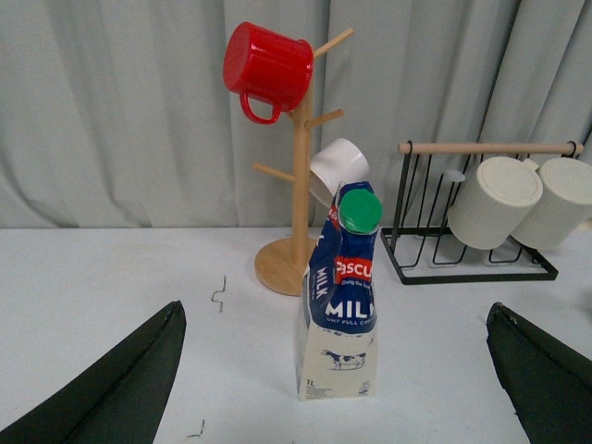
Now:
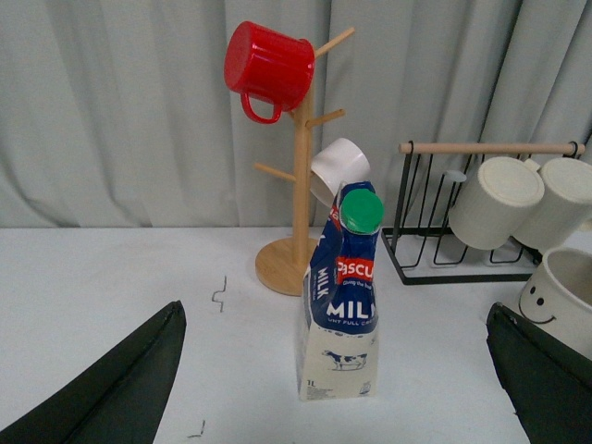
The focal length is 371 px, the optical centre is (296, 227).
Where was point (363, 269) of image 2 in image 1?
[361, 269]
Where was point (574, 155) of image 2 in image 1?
[573, 155]
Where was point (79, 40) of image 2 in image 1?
[78, 41]
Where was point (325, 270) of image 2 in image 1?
[324, 270]
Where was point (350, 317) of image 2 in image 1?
[348, 317]
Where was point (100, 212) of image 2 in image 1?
[100, 212]
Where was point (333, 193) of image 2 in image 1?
[332, 193]
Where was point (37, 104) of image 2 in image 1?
[37, 104]
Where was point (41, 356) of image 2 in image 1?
[41, 356]
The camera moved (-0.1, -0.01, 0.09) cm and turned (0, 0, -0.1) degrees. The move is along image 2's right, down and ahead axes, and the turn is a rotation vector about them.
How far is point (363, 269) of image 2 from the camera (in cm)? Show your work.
In image 1: (361, 269)
Lens distortion: small
Without the rotation = (361, 269) rotated by (0, 0, 0.1) degrees = (361, 269)
Parallax in x = 361 - 363 = -2 px, too small to triangulate
Depth by eye ≈ 26.4 cm
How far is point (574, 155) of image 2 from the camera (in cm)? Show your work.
In image 1: (573, 155)
Lens distortion: small
Without the rotation = (573, 155) rotated by (0, 0, 0.1) degrees = (573, 155)
Parallax in x = 573 - 574 = -1 px, too small to triangulate
Depth by eye ≈ 48.8 cm
